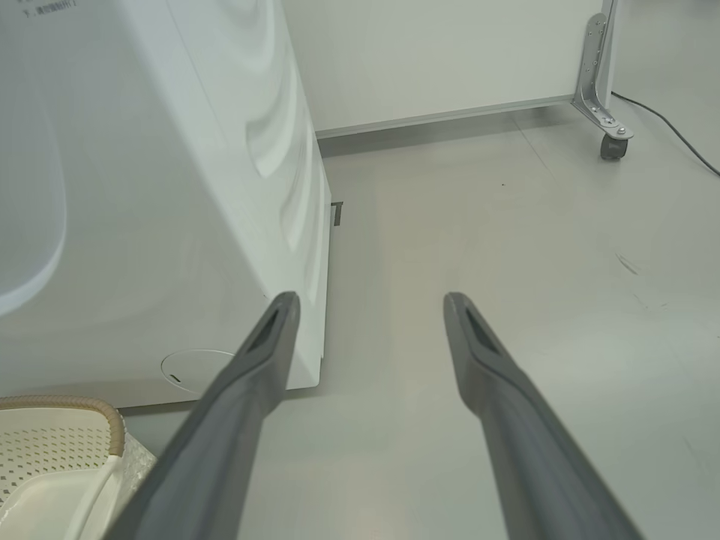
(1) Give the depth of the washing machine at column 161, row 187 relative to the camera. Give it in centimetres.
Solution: 22.4 cm.
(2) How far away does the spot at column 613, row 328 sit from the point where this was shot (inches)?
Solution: 18.2 in.
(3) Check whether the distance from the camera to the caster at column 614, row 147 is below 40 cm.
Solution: No.
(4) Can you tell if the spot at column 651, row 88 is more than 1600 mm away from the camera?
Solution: No.
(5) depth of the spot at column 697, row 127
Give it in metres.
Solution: 0.740 m.
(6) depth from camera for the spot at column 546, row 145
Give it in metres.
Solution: 0.776 m.
